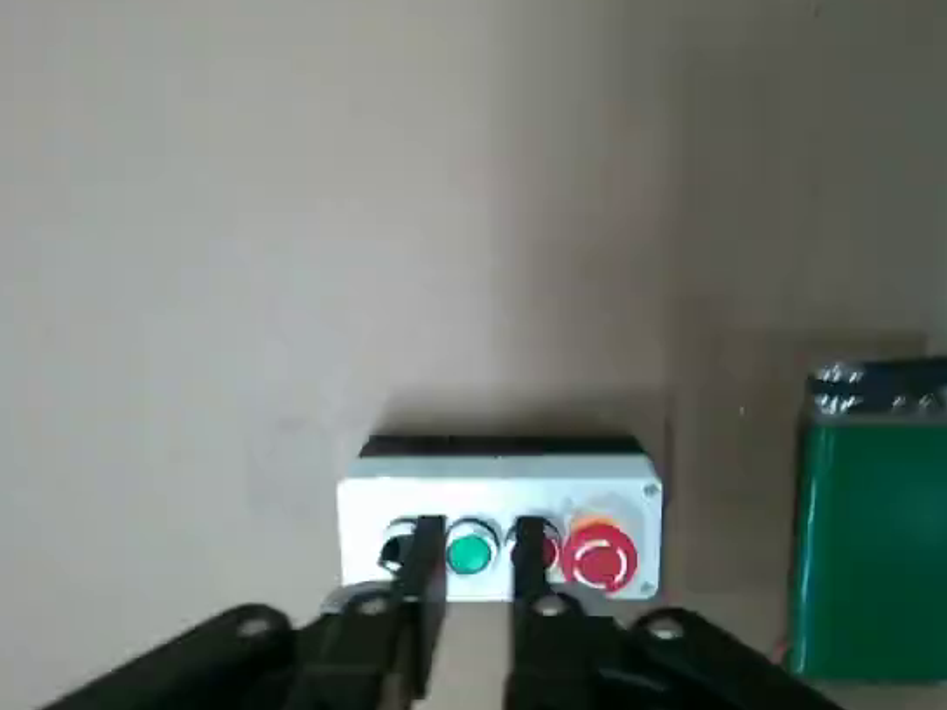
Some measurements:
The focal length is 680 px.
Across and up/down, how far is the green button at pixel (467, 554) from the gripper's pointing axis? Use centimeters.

2.1 centimeters left, 8.7 centimeters down.

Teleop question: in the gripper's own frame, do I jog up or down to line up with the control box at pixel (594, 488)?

Down.

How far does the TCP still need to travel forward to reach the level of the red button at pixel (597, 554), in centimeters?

17.5 centimeters.

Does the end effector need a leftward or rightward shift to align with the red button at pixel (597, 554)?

Right.

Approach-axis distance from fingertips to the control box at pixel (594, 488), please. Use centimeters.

19.2 centimeters.

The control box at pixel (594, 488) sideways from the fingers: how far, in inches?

1.8 inches right.

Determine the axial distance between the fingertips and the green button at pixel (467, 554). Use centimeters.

18.2 centimeters.

